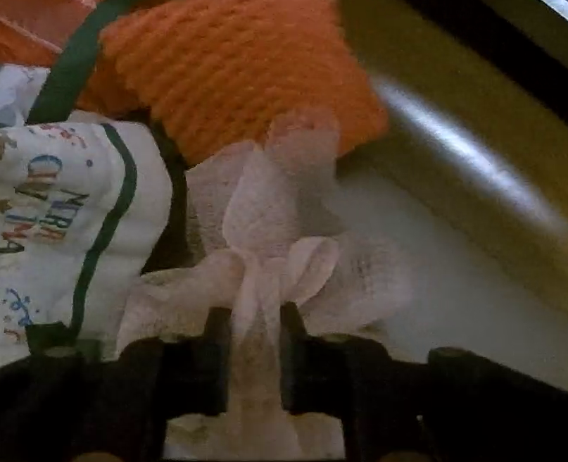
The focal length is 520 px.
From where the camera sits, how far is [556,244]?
0.938 ft

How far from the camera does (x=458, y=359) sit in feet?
0.29

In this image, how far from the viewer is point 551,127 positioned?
290 millimetres

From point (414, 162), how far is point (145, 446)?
254mm

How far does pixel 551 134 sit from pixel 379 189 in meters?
0.12

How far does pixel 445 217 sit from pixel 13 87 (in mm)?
239

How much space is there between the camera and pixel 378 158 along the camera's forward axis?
29.2 centimetres

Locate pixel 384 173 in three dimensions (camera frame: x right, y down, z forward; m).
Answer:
(0.057, -0.032, 0.292)

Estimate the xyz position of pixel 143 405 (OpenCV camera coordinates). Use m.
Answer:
(-0.020, 0.026, 0.073)

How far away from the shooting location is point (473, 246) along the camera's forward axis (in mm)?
287

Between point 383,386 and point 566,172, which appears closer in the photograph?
point 383,386

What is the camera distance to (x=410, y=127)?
0.950 ft

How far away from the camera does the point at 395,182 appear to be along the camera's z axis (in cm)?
29.1

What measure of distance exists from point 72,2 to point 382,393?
22.4 cm

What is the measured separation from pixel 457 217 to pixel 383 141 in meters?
0.06

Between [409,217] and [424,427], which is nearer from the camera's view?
[424,427]

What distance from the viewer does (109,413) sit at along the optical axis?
7.0 cm

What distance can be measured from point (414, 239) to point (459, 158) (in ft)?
0.18

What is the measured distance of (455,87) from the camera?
0.29 meters

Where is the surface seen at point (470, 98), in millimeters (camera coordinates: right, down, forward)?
(111, -77, 290)

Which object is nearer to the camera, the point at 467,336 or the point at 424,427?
the point at 424,427
